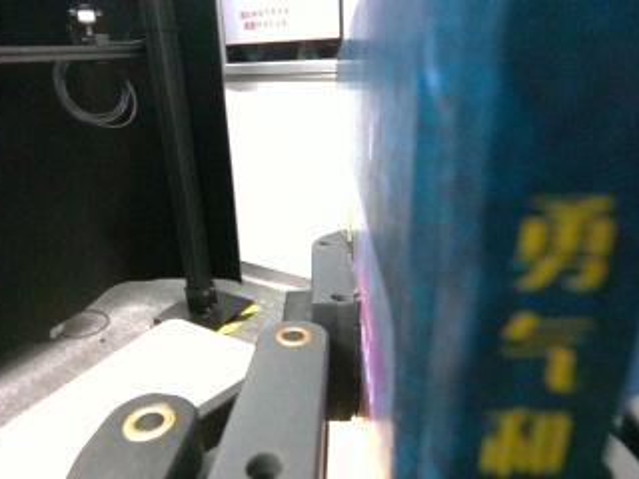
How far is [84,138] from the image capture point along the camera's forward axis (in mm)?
1489

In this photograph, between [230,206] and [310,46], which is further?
[230,206]

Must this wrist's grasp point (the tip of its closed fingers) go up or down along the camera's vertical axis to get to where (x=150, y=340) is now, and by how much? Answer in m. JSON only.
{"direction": "down", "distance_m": 0.155}

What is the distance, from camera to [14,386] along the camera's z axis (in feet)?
4.879

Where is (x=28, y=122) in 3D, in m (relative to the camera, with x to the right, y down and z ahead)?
(-0.885, -0.356, 1.329)

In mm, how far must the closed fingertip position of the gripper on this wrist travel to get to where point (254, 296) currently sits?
1901

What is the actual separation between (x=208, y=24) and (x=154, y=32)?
171 millimetres

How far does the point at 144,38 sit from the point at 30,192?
2.000 feet

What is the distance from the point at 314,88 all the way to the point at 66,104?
2.671 ft

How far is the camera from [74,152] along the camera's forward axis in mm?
1478

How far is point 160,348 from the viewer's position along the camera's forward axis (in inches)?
26.55

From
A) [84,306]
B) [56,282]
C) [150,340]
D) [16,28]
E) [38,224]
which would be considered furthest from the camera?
[84,306]

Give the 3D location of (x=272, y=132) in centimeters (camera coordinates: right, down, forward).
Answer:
(-18.6, -42.7, 173.7)

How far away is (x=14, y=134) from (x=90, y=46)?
1.138 feet

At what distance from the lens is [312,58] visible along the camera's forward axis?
1.537 metres

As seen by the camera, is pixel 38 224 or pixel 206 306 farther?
pixel 206 306

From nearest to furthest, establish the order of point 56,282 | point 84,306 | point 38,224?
point 38,224 → point 56,282 → point 84,306

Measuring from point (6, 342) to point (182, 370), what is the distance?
120.7cm

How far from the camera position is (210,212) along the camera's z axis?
1683mm

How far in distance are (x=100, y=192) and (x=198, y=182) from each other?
0.353 m

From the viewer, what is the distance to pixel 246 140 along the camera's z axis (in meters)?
1.812

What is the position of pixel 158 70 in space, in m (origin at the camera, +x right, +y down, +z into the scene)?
(-0.523, -0.550, 1.418)

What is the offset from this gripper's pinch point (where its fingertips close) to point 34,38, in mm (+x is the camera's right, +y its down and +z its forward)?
(-843, -594, 1162)

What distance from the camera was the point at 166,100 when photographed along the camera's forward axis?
145.7cm

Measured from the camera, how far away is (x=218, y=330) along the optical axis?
174.6 centimetres

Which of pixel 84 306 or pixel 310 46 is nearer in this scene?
pixel 310 46
